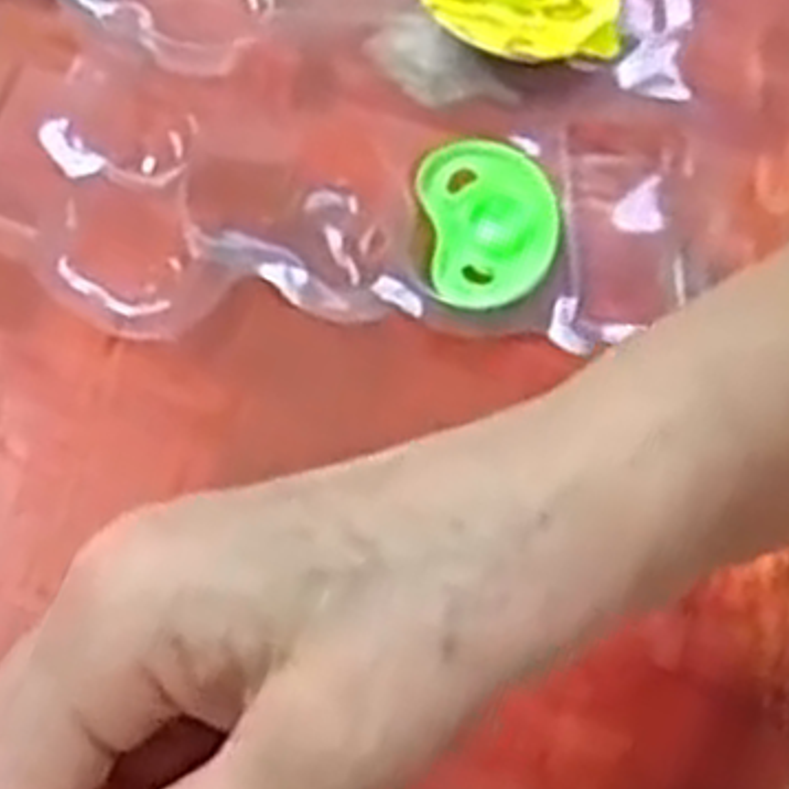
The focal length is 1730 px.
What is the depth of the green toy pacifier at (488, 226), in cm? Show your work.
Endpoints: (485, 138), (485, 316)
True size ≈ 4.6 cm
Size in the image = 316 − 138 = 178 px
Distance from the camera = focal length × true size ÷ size in the image = 1730 × 4.6 ÷ 178 = 44.7 cm
